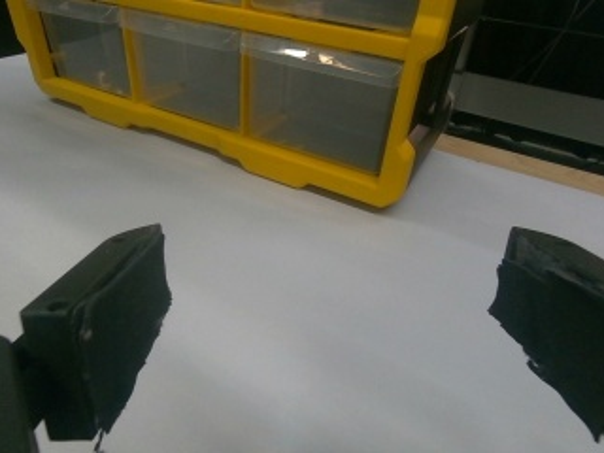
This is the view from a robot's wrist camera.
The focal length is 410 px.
1. Is the breadth of the box near <321, 89> smaller than 20 cm? True or false?
true
